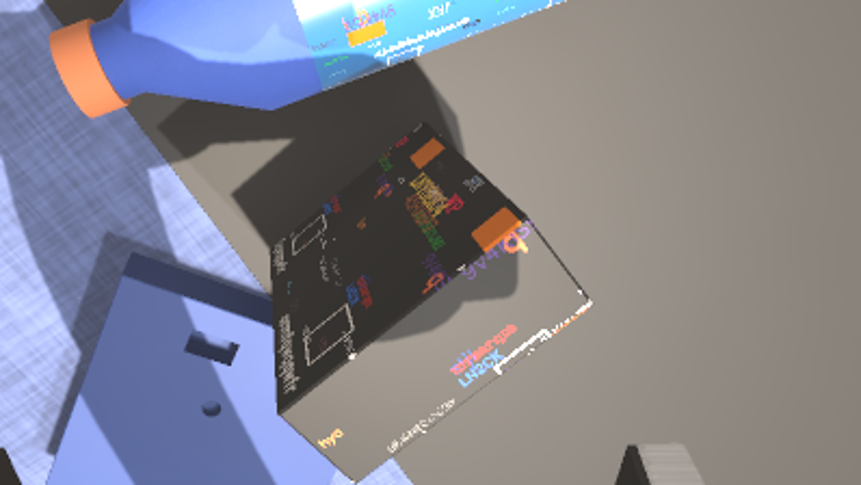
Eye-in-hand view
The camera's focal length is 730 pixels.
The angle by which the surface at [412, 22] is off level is 36 deg.
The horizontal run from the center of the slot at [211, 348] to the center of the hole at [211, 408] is 0.030 m.
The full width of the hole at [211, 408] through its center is 0.008 m.
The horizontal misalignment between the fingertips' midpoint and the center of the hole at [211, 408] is 0.098 m.
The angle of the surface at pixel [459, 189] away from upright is 0 deg.
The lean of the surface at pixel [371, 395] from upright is 90 deg.
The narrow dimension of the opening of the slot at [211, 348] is 0.011 m.
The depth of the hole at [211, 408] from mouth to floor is 0.005 m.
